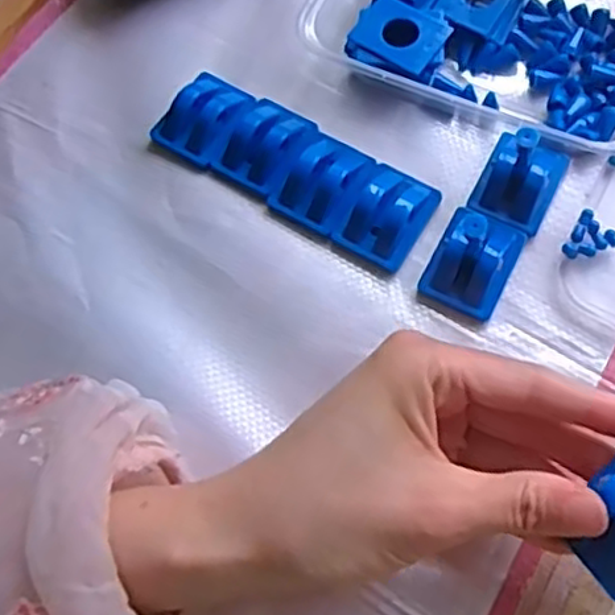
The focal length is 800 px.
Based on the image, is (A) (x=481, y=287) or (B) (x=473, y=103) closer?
(A) (x=481, y=287)

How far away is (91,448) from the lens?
271 millimetres

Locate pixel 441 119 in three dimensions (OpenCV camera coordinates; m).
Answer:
(0.066, -0.092, 0.376)

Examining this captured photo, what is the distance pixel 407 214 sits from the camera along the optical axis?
1.127 ft

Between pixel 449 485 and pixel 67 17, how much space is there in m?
0.315

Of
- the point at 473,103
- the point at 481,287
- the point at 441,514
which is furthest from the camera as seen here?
the point at 473,103

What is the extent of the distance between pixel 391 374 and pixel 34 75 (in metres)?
0.262

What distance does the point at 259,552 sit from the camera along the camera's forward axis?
10.31 inches

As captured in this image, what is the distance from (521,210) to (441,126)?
62 millimetres

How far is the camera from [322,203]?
0.358 metres

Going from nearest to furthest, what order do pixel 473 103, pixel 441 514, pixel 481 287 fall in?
1. pixel 441 514
2. pixel 481 287
3. pixel 473 103

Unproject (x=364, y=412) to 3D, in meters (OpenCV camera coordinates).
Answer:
(0.020, 0.032, 0.269)

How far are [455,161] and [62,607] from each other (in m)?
0.233

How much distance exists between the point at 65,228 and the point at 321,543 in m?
0.202

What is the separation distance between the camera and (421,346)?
27.6 centimetres

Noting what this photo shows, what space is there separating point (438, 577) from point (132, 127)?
246 mm

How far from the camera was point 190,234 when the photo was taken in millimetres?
374

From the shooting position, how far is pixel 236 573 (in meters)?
0.269

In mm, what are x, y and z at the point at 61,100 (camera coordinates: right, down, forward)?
(-121, -105, 407)

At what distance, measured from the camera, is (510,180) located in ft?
1.115

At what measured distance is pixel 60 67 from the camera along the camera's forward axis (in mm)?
415
